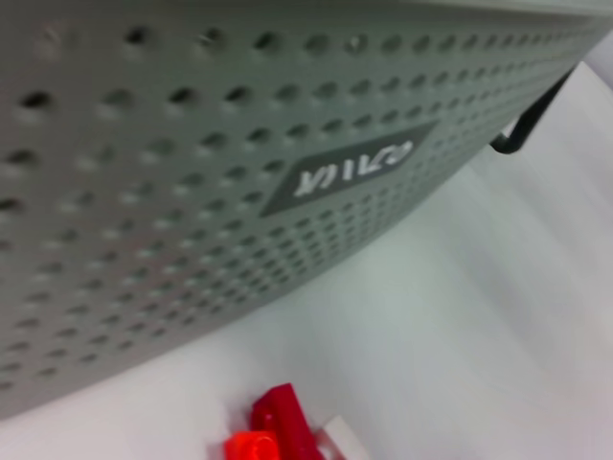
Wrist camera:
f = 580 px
[INFO] the point at column 109, row 214 depth: 9.8 cm
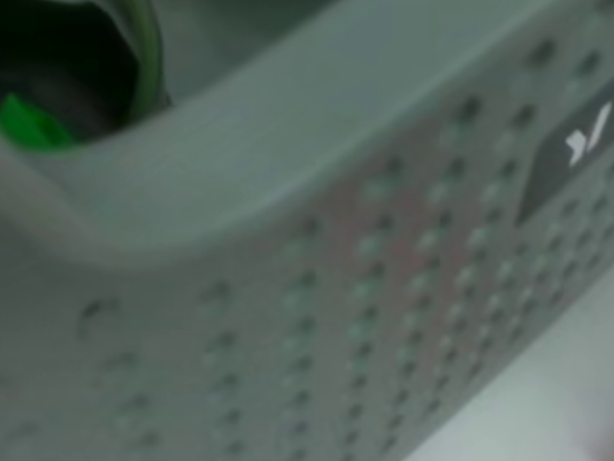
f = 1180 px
[INFO] the point at column 155, row 196 depth: 7.4 cm
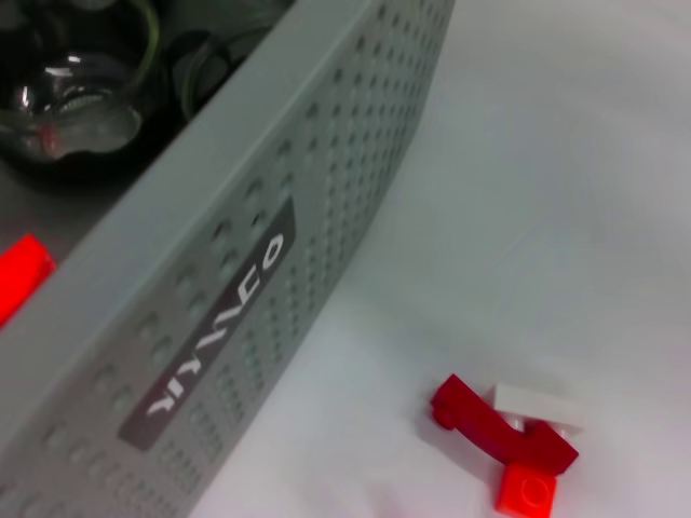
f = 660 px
[INFO] the point at column 123, row 373 depth: 10.7 cm
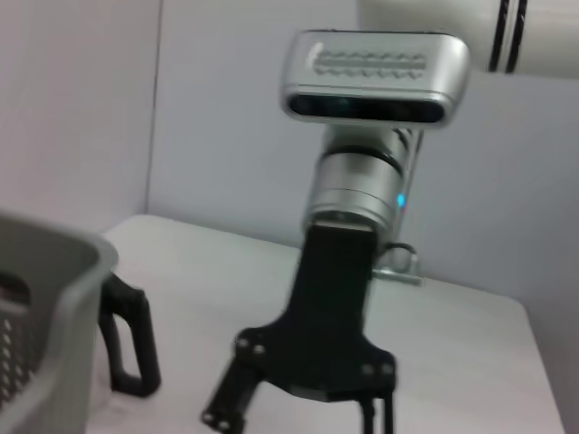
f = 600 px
[INFO] the point at column 46, row 178 depth: 67.2 cm
